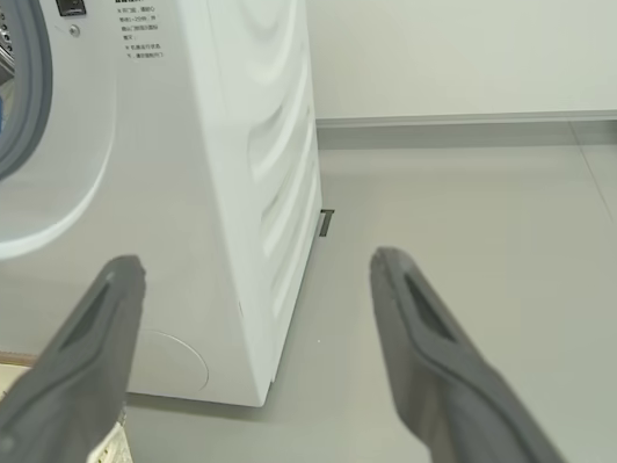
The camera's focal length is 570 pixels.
straight-line distance the white washing machine at (x=215, y=70) to the point at (x=361, y=246):
50.2 centimetres.
distance camera to the point at (x=300, y=60):
71.8 centimetres.
closer to camera (the white washing machine at (x=215, y=70) vs the point at (x=391, y=216)):
The white washing machine at (x=215, y=70).
the point at (x=361, y=246) observed depth:
89.0 centimetres.
